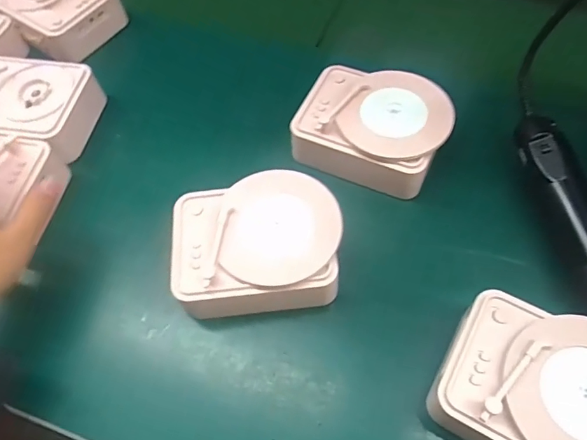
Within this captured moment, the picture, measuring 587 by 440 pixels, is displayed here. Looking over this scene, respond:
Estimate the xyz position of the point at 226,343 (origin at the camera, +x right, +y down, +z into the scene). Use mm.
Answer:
(-53, 98, 380)

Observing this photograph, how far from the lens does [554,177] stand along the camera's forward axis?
1.252ft

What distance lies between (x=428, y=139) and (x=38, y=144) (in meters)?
0.346

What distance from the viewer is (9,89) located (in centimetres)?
46.2

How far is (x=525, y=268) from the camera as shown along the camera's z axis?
40.0 cm

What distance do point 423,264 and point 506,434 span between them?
178mm

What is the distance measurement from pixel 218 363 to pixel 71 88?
30.0 centimetres

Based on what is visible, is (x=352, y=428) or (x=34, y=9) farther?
(x=34, y=9)

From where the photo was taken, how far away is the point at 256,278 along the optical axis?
356 millimetres

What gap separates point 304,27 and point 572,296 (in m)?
0.444

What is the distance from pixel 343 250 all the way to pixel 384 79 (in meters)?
0.166

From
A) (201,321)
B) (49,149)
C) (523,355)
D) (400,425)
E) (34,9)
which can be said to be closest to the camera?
(523,355)

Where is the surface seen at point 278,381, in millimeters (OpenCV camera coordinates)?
(-11, 123, 362)

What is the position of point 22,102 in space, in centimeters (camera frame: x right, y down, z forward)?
(-25.8, -11.2, 45.7)

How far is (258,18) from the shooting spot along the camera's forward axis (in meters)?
0.623

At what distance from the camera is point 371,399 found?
35.0cm

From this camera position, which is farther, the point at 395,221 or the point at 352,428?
the point at 395,221

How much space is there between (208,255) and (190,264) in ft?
0.051

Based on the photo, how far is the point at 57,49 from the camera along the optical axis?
513 mm

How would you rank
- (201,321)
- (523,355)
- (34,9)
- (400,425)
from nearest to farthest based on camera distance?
(523,355), (400,425), (201,321), (34,9)

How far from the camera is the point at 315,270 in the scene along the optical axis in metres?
0.356

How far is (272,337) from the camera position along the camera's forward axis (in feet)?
1.253

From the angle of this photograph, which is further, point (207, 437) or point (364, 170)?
point (364, 170)
